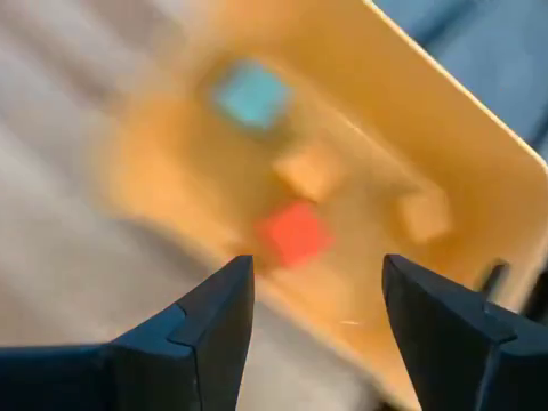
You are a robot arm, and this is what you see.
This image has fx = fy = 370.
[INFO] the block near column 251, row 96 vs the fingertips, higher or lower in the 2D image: higher
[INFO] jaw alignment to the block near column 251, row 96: left by 3.3 cm; up by 4.0 cm
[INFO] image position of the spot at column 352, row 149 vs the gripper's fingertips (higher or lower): higher
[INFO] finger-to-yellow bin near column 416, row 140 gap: 15.3 cm
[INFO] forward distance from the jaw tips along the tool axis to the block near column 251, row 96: 13.6 cm
